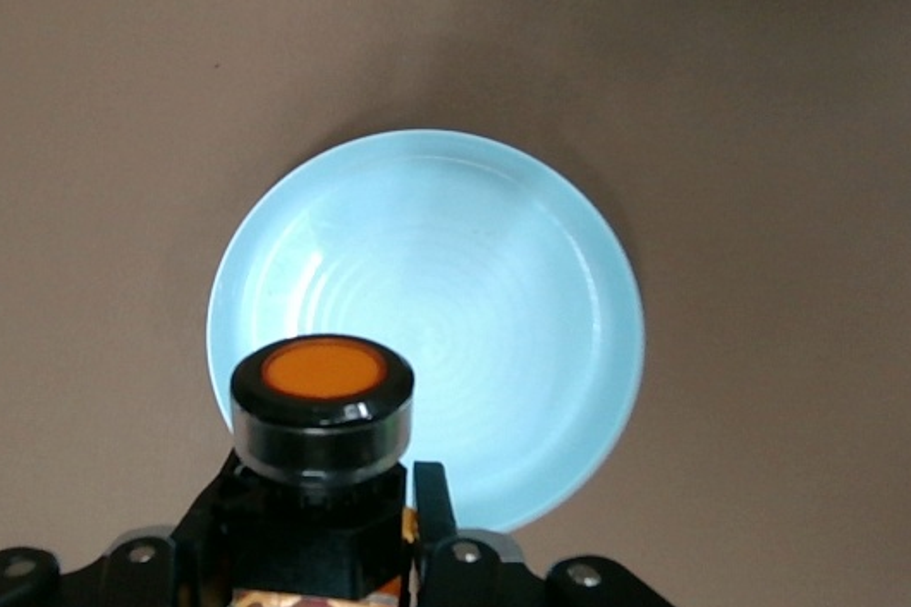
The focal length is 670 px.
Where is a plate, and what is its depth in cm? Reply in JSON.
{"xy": [437, 245], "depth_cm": 28.2}
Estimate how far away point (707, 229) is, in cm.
28.4
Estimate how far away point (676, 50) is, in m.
0.270
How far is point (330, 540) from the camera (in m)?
0.121
